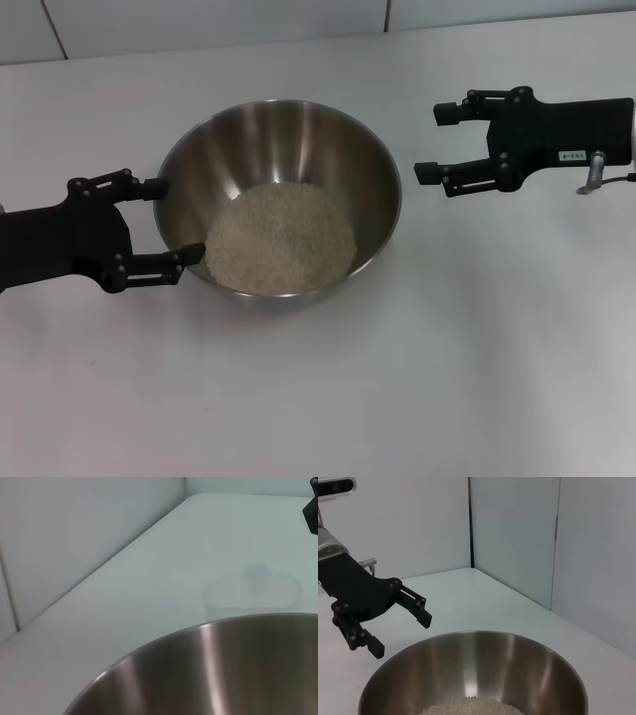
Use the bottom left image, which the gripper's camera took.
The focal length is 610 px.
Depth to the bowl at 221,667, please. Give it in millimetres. About 378 mm
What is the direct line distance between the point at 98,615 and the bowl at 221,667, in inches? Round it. About 9 in
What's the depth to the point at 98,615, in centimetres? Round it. About 58 cm
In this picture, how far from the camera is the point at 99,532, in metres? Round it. About 0.68 m
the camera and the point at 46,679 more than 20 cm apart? Yes
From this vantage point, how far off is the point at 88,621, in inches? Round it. About 23 in
